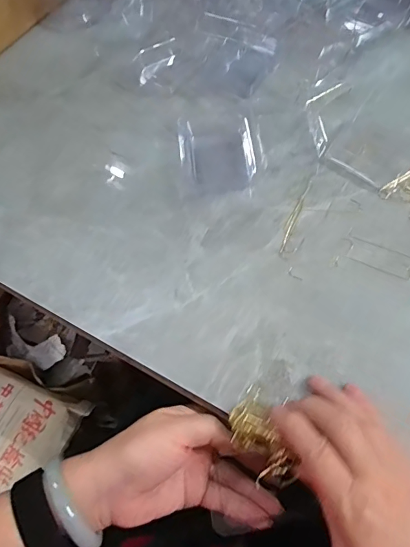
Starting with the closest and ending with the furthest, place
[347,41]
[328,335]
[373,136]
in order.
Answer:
1. [328,335]
2. [373,136]
3. [347,41]

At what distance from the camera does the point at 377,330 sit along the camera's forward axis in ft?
1.115

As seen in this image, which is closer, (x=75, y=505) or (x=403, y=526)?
(x=403, y=526)

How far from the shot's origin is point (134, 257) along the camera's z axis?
382 mm

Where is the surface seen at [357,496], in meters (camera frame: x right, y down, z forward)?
(0.089, 0.128, 0.254)

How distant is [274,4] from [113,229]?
31.3 centimetres

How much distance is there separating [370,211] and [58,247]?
0.286 m

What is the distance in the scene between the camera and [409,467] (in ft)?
0.885

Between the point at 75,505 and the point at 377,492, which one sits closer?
the point at 377,492

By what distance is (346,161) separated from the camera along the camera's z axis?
0.404m

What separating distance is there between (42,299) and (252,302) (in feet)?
0.589

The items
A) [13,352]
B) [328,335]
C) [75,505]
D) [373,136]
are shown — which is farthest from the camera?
[13,352]

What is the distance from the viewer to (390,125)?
1.366 feet

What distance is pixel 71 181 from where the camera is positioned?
0.417m

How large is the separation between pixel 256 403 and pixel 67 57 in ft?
1.431

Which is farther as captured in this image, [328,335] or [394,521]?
[328,335]

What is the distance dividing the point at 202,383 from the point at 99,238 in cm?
16.2

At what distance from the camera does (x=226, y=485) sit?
34.1cm

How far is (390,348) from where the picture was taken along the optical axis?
334 millimetres

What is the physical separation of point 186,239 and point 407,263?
19.2 cm

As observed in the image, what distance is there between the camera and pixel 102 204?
40.6cm

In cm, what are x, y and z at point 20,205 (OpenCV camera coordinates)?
(-17.7, -6.5, 40.8)

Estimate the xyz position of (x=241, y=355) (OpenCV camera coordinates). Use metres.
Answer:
(0.029, 0.064, 0.339)
